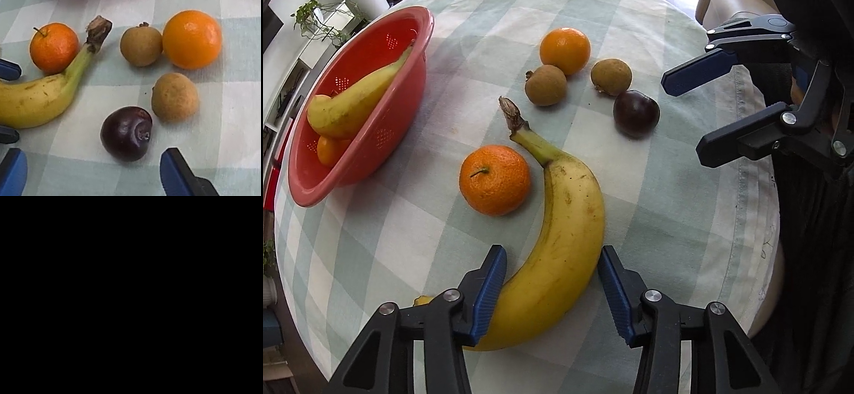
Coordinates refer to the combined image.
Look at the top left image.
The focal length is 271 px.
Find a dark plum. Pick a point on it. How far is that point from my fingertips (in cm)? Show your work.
Where the fingertips would meet: pixel (94, 158), depth ~ 12.9 cm
Dark plum: pixel (126, 133), depth ~ 13.7 cm
Ahead = object depth - fingertip depth = 13.7 - 12.9 = 0.8 cm
Right of the fingertips ~ 1.7 cm
Down from the fingertips ~ -1.1 cm
Total distance = sqrt(ahead**2 + right**2 + down**2) = sqrt(0.8**2 + 1.7**2 + (-1.1)**2) = 2.2 cm
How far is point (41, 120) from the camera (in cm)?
18.1
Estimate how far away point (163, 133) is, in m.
0.150
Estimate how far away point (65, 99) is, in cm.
18.0
